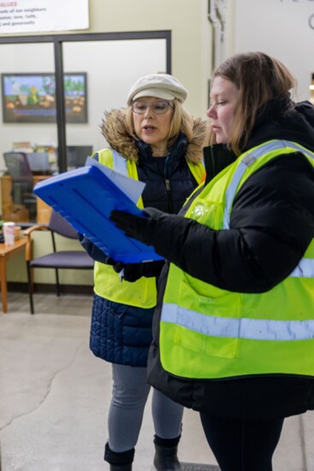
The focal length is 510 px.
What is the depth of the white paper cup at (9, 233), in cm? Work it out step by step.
Endpoints: (8, 221), (8, 245)
Actual span ≈ 19.6 cm
Span in the image = 245 − 221 = 24 px
Distance from the camera = focal length × actual span ÷ span in the image = 510 × 19.6 ÷ 24 = 416.5 cm
